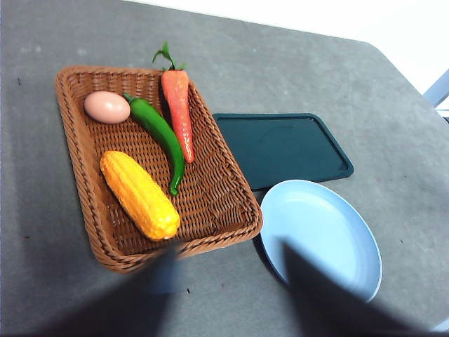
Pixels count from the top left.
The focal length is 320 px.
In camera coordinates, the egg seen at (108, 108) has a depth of 43.6cm.
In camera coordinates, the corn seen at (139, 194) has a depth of 35.5cm.
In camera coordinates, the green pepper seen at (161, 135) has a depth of 45.2cm.
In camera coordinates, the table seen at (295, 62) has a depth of 83.2cm.
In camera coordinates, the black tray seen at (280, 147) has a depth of 59.0cm.
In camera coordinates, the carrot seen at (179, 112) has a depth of 46.8cm.
